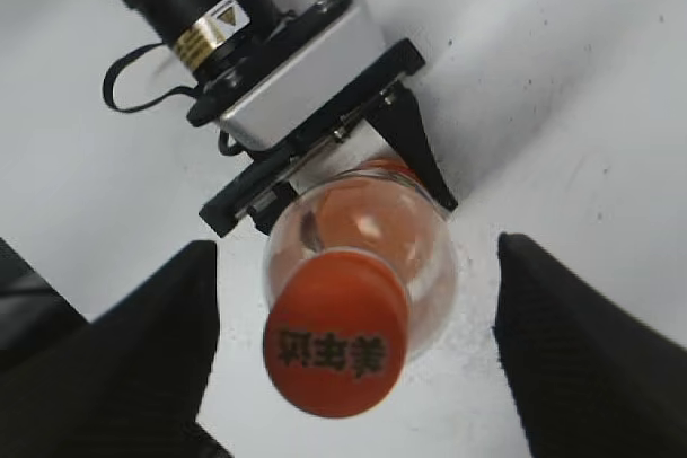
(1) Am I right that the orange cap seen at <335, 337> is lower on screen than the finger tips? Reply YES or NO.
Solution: YES
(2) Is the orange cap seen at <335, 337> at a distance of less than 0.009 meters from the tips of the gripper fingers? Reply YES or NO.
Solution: NO
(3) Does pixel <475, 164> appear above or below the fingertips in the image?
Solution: above
